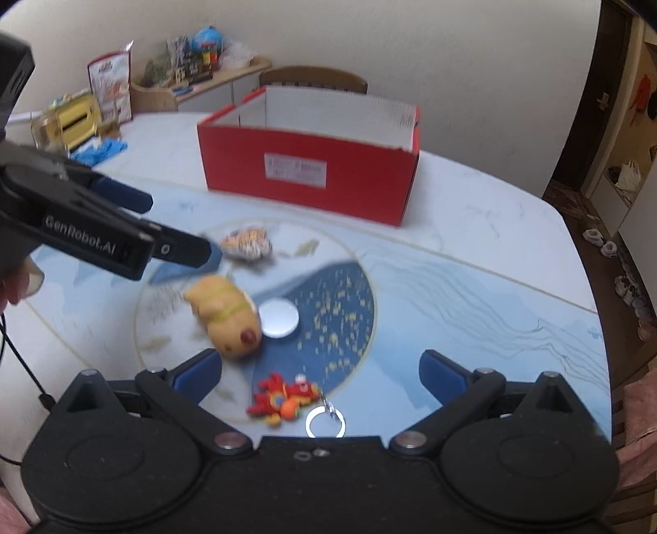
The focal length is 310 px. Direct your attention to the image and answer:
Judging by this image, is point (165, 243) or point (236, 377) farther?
point (236, 377)

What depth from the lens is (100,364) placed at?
235mm

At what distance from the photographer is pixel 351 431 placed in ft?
0.72

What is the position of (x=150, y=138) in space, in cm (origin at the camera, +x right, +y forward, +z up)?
(-41.1, 58.8, 34.0)

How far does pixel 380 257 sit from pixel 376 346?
117 mm

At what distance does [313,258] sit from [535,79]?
3.887 ft

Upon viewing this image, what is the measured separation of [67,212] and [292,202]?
33.0cm

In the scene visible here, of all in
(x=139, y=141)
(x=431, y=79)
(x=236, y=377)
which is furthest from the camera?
(x=431, y=79)

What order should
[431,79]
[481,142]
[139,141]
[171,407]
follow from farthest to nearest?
[481,142] → [431,79] → [139,141] → [171,407]

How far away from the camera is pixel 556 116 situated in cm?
81.6

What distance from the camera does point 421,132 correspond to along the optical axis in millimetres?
1129

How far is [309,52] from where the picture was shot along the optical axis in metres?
1.01

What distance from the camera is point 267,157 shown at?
35.6 centimetres

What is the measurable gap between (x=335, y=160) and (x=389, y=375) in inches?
9.45

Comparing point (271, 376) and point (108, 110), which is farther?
point (108, 110)

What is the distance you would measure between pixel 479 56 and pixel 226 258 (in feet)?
3.83

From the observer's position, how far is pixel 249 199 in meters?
0.41

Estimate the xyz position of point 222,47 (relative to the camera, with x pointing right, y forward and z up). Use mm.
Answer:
(-434, 993, 1015)

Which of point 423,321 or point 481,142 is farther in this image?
point 481,142

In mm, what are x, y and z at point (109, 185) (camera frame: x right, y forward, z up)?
(-164, 185, 73)

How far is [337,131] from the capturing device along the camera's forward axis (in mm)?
510

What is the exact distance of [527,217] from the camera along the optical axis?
436mm

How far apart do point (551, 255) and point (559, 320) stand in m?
0.13
